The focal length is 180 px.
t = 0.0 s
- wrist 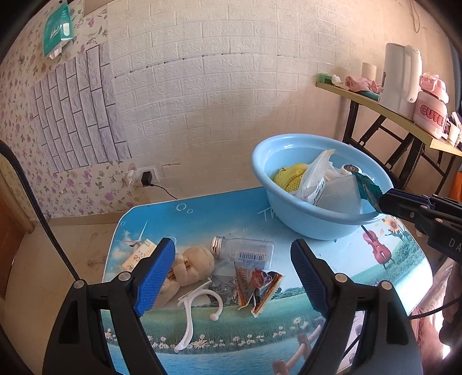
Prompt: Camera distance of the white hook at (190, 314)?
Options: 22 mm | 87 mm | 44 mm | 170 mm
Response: 170 mm

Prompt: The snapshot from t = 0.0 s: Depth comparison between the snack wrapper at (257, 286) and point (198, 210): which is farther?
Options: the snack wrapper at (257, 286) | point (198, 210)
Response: point (198, 210)

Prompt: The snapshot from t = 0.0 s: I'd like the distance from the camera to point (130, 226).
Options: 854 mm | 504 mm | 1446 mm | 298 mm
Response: 298 mm

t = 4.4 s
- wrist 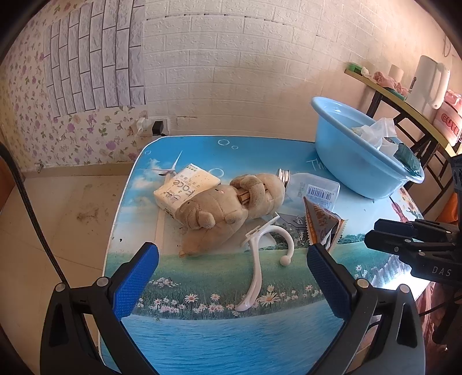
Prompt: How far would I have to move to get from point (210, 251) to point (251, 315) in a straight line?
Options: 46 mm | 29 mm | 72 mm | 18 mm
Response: 72 mm

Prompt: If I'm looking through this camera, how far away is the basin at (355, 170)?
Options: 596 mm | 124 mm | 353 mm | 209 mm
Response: 209 mm

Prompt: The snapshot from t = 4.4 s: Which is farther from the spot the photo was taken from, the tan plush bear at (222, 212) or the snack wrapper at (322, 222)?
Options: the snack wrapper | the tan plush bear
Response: the snack wrapper

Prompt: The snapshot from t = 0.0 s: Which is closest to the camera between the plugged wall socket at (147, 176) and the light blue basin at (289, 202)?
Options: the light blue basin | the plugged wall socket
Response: the light blue basin

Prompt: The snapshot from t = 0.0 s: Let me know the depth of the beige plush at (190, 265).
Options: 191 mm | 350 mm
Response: 191 mm

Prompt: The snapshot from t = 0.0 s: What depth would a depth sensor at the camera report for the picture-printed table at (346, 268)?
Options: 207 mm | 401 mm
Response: 207 mm

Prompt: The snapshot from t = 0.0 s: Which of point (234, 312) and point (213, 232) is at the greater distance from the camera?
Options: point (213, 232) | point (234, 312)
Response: point (213, 232)

